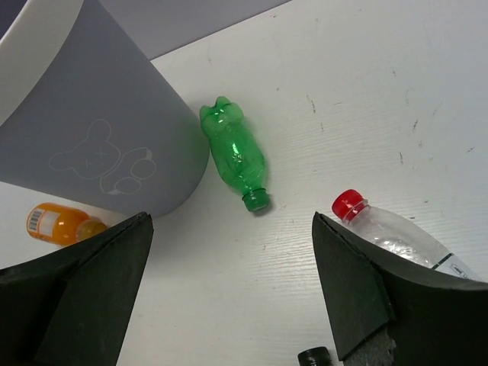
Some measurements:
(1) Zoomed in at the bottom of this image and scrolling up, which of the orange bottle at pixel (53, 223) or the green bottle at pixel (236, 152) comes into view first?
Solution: The orange bottle
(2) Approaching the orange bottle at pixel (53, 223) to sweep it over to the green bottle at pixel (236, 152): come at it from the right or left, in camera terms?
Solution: Left
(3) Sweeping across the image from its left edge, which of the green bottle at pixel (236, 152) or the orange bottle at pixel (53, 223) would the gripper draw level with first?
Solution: The orange bottle
